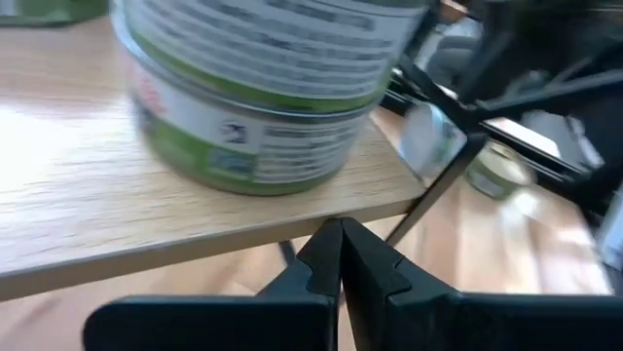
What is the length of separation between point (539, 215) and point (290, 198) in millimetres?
433

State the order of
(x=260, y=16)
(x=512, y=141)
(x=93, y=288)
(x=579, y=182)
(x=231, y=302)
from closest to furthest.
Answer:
1. (x=231, y=302)
2. (x=260, y=16)
3. (x=93, y=288)
4. (x=579, y=182)
5. (x=512, y=141)

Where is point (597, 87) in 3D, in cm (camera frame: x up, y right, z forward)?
(10.9, 33.9, 37.3)

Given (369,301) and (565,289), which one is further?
(565,289)

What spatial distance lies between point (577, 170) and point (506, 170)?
15.6cm

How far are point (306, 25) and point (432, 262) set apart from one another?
0.932 ft

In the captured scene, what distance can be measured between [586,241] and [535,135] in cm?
23.7

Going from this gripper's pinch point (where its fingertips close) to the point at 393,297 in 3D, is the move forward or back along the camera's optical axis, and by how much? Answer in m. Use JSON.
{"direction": "back", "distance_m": 0.052}

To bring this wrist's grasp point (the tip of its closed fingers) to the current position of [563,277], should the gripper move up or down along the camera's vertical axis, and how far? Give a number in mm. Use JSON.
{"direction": "down", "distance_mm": 89}

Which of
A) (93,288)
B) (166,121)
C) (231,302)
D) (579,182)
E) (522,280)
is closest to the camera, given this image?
(231,302)

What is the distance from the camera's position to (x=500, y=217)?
1.252 ft

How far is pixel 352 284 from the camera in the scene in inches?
3.28

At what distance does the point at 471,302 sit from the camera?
0.035 meters

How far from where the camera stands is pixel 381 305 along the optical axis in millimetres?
62

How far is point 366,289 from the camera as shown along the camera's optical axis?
7.1 cm

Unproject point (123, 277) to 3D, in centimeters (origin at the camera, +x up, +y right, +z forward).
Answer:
(-6.6, -12.7, 20.9)

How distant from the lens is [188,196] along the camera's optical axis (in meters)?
0.097

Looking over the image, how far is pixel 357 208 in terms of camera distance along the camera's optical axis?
11.4 centimetres

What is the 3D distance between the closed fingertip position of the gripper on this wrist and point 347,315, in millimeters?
155

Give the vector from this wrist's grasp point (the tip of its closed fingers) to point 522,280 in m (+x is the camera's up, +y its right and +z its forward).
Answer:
(-0.085, 0.204, 0.211)

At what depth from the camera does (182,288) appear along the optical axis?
21.6 cm

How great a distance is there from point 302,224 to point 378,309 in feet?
0.153

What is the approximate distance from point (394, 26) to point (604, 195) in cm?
52.6

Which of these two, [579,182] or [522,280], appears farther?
[579,182]

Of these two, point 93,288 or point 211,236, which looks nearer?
point 211,236

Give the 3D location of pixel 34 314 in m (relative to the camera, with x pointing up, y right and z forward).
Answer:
(-0.079, -0.162, 0.181)

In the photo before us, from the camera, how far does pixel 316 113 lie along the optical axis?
3.30 inches
